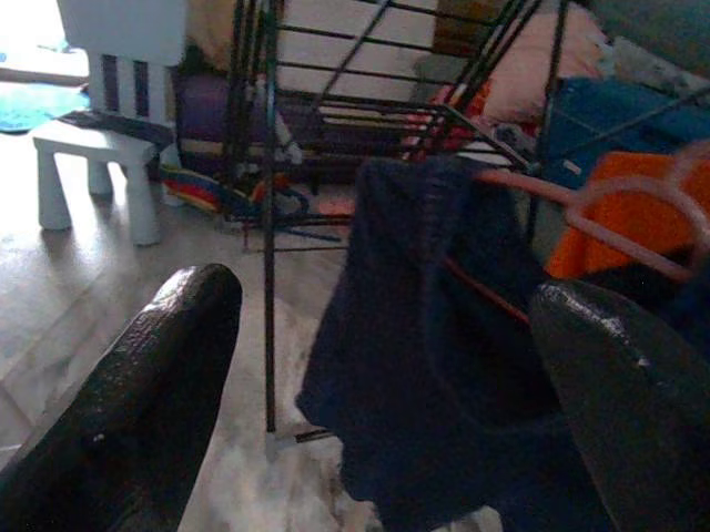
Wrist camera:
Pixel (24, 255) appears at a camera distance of 115cm.
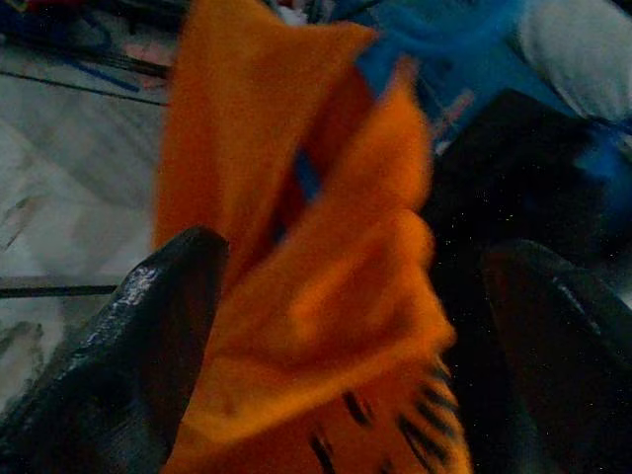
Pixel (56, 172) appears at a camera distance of 91cm.
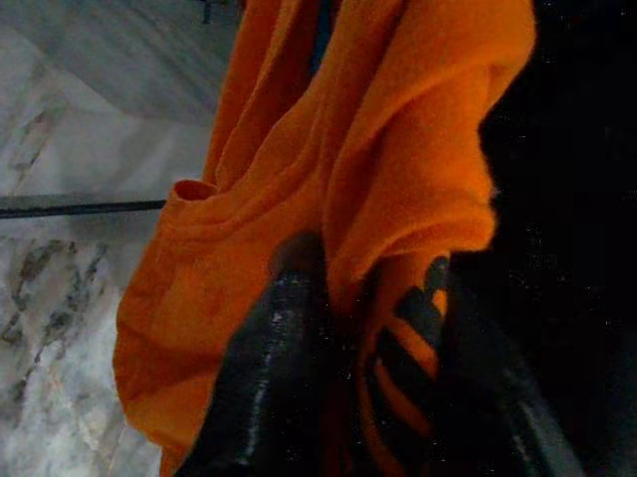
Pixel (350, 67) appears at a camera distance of 7cm.
